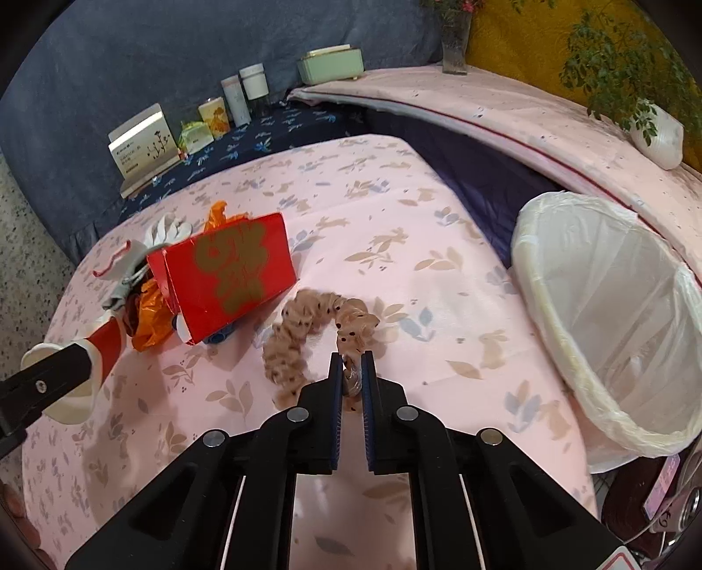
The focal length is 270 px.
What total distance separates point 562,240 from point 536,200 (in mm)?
81

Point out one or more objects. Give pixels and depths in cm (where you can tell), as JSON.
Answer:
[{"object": "beige dotted scrunchie", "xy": [303, 333], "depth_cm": 16.2}, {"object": "potted plant", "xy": [650, 127]}, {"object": "red paper bag", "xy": [228, 276], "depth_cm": 14.8}, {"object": "white-lined trash bin", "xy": [614, 325]}]

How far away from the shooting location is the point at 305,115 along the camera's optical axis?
25.61 inches

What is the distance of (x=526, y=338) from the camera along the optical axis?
5.38 inches

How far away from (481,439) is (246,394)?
13.2 centimetres

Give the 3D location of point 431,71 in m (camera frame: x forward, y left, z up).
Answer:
(0.725, -0.291, 0.830)

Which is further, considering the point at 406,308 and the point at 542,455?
the point at 406,308

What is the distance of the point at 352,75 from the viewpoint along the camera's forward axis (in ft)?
2.15

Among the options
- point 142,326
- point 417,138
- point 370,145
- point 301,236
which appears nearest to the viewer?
point 142,326

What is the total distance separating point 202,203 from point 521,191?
1.779 feet

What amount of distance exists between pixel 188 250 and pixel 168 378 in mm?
104

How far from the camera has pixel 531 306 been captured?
0.468 feet

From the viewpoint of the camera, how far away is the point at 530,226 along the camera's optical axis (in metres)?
0.18

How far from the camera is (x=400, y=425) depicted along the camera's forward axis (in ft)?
0.24

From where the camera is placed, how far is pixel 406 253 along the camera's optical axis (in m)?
0.20

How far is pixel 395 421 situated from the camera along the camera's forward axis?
0.07 metres

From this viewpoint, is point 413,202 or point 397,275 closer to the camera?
point 397,275

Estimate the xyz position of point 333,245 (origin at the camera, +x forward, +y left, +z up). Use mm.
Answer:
(216, 16, 40)
